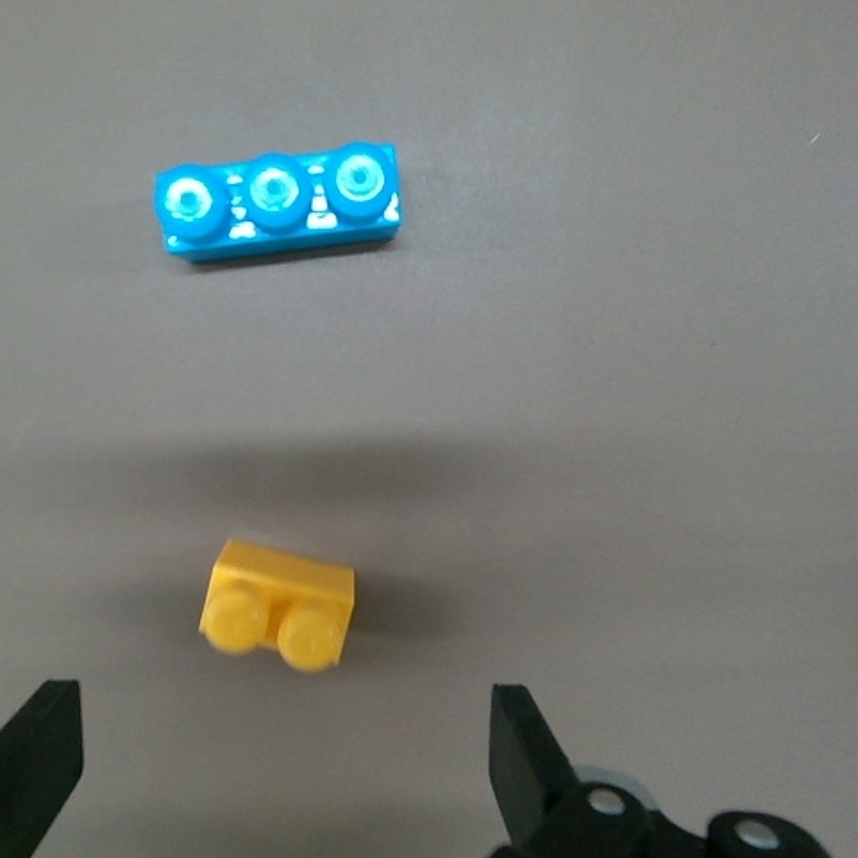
If the blue brick at (x=274, y=204) were pushed sideways toward the image's nearest edge, would it go left or right?
(a) right
(b) left
=> (b) left
Turning the picture 90 degrees clockwise into portrait, which half would hold the blue brick at (x=274, y=204), the bottom or top?
(a) top
(b) bottom
=> (a) top
A scanner reads this picture one horizontal line at a time, beginning with the top line. Which of the yellow block at (x=274, y=599) or the blue brick at (x=274, y=204) does it reach first?
(a) the blue brick
(b) the yellow block
=> (a) the blue brick
Relative to the yellow block at (x=274, y=599), is steering to the left a move toward or away from it?
(a) toward
(b) away from
=> (a) toward
